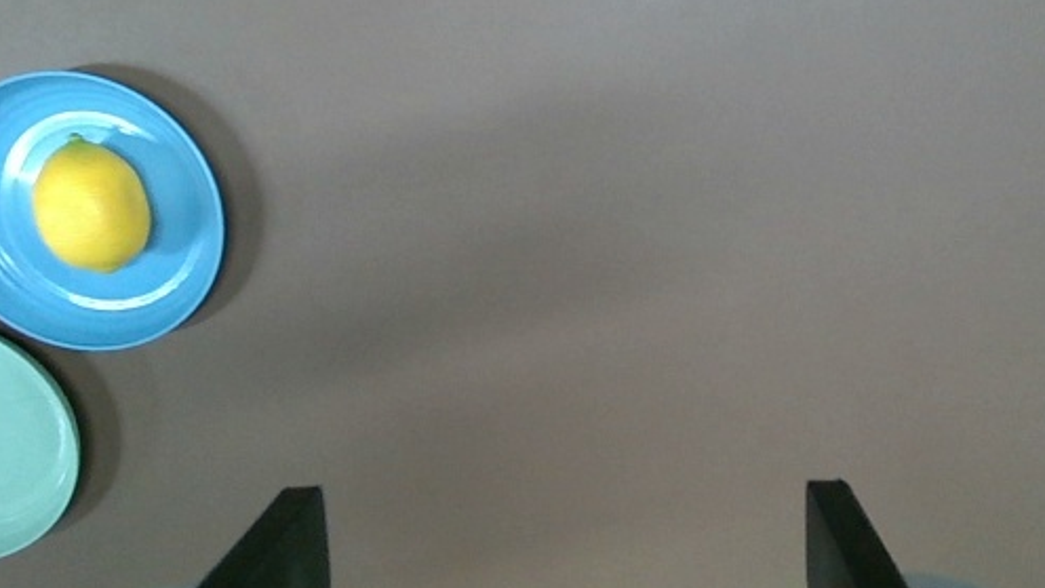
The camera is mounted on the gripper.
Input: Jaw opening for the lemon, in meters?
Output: approx. 0.078 m
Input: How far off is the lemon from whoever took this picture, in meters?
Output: approx. 0.514 m
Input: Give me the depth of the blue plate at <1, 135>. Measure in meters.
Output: approx. 0.552 m
